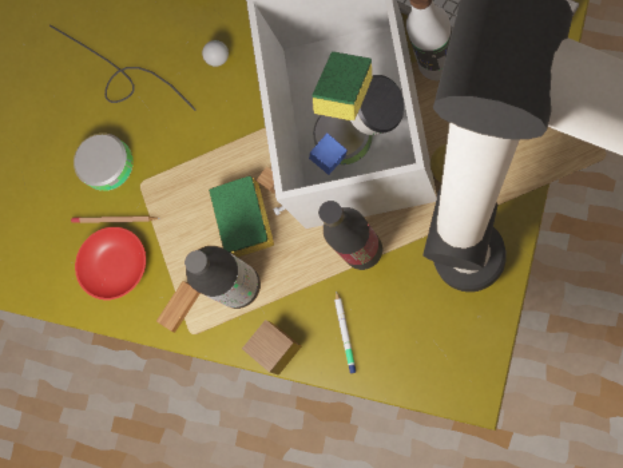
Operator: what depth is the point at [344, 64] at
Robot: Roughly 1.39 metres from the viewpoint.
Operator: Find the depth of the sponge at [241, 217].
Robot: Close to 1.47 metres.
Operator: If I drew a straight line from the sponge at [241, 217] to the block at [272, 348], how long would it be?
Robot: My estimate is 0.20 metres.
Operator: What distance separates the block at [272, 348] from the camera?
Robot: Depth: 1.40 metres.
